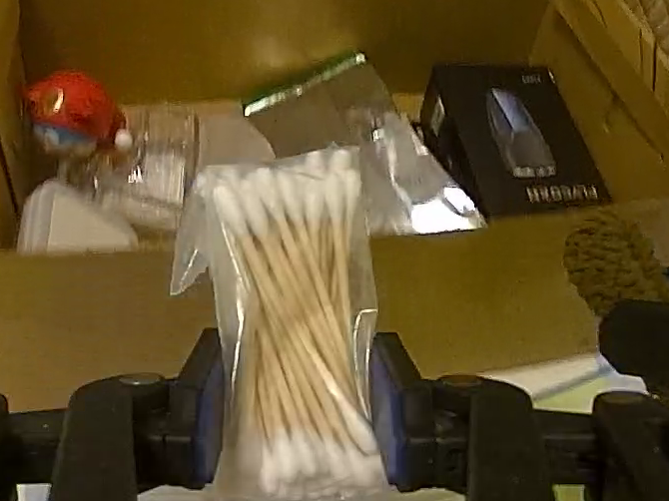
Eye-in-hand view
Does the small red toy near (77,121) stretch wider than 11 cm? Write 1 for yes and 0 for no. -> 0
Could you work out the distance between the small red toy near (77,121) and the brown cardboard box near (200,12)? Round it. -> Close to 10 cm.
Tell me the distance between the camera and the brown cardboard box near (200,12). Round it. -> About 42 cm from the camera.
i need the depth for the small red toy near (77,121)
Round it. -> Depth: 36 cm.
